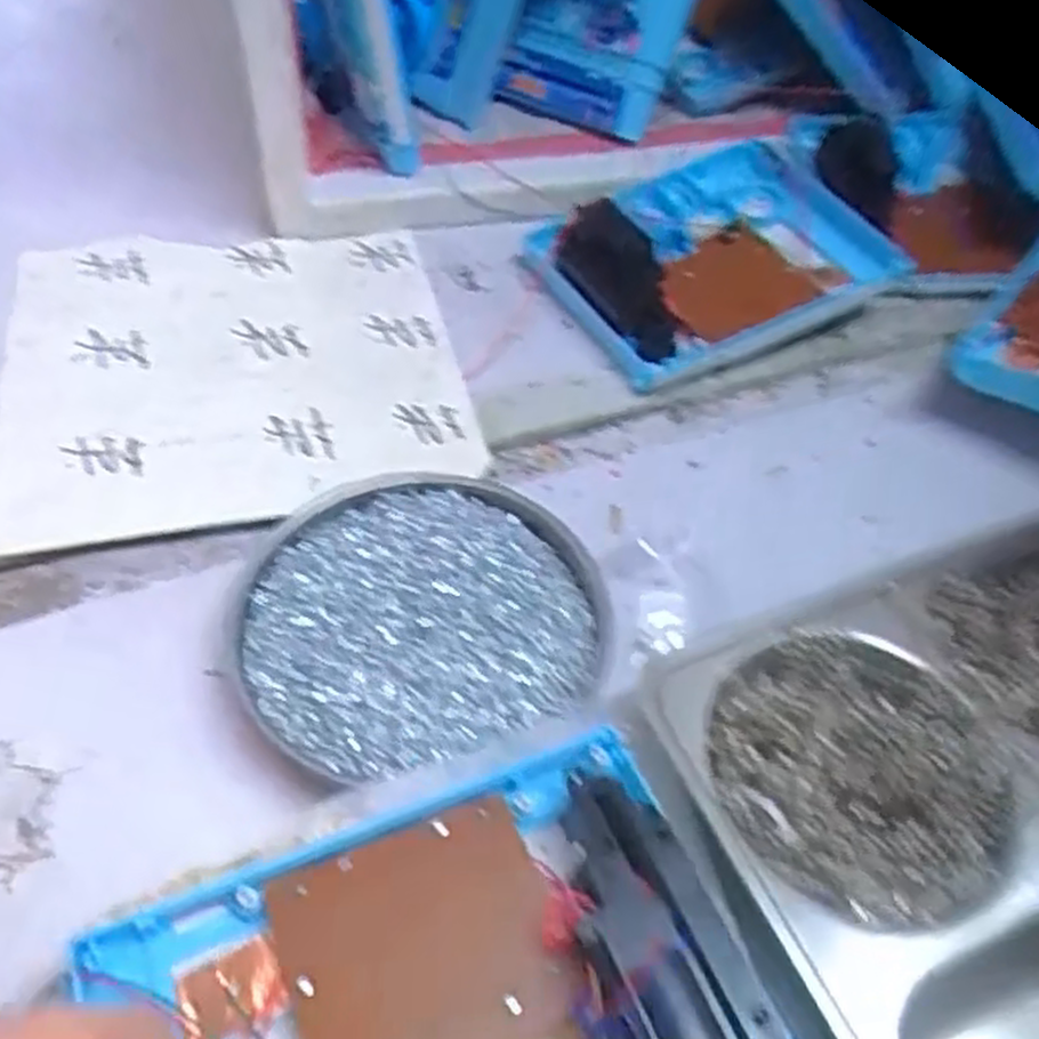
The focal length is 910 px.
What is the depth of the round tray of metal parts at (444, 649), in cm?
34.7
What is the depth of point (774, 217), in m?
0.478
